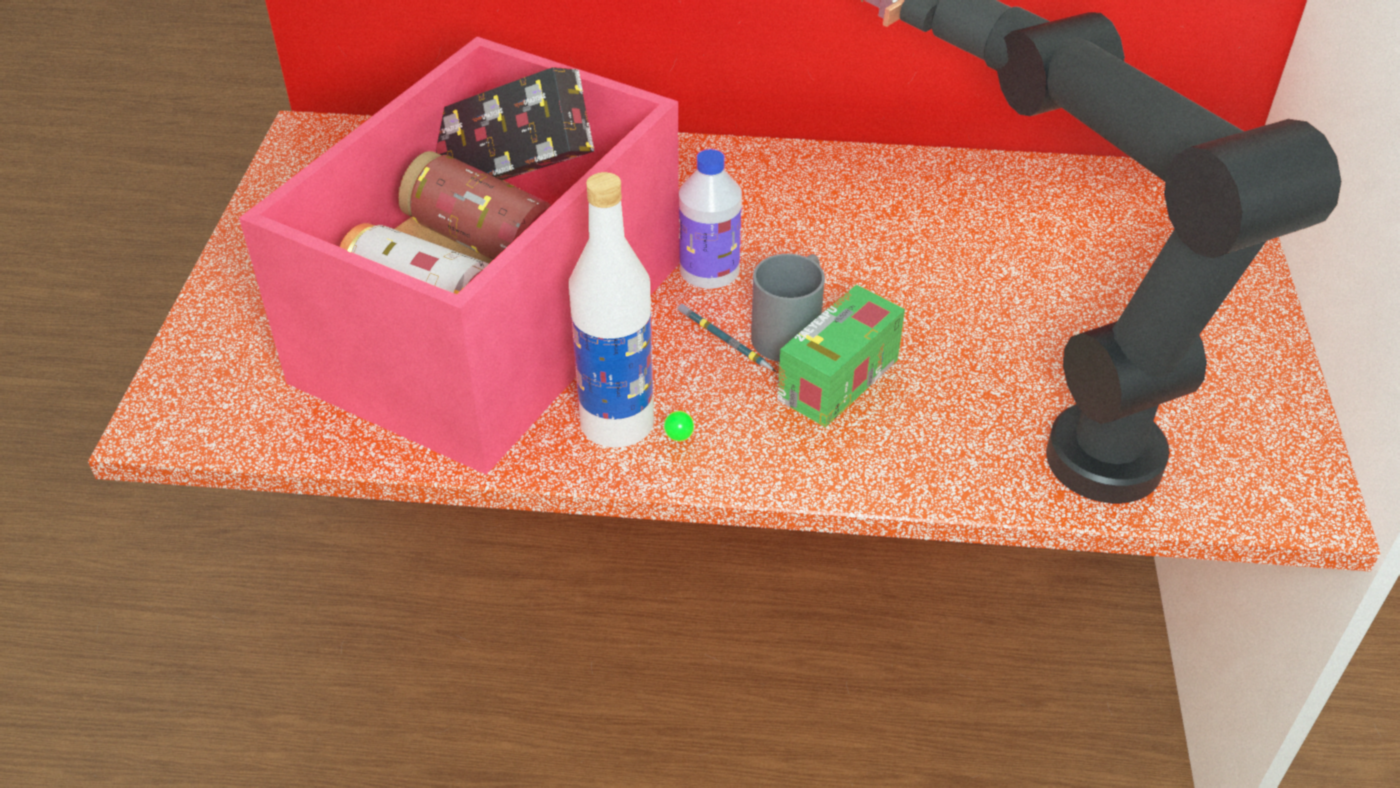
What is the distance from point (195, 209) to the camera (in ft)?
8.940

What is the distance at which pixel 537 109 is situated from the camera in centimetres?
145.8

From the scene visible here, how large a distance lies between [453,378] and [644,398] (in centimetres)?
19.4

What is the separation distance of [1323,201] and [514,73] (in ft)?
2.815

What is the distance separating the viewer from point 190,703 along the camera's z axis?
6.340ft

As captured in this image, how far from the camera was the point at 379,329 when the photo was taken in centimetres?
132.4

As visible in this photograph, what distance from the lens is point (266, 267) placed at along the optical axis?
135.7 cm

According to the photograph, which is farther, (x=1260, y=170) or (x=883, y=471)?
(x=883, y=471)

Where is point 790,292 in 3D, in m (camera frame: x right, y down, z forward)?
(0.099, -0.111, 1.532)

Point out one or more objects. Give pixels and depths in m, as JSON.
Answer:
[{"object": "ball", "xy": [679, 426], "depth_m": 1.403}, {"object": "box", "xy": [519, 125], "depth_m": 1.474}]

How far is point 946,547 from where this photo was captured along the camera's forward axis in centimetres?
213.2

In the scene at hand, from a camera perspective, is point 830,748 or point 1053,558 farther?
point 1053,558

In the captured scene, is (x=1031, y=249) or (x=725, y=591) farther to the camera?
(x=725, y=591)

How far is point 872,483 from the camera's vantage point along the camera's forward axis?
1.384 meters

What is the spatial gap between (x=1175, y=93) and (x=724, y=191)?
0.492m

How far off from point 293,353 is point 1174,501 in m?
0.896

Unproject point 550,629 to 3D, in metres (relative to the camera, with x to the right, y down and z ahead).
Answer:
(-0.216, 0.341, 2.022)

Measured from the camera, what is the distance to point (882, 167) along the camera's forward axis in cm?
176.1
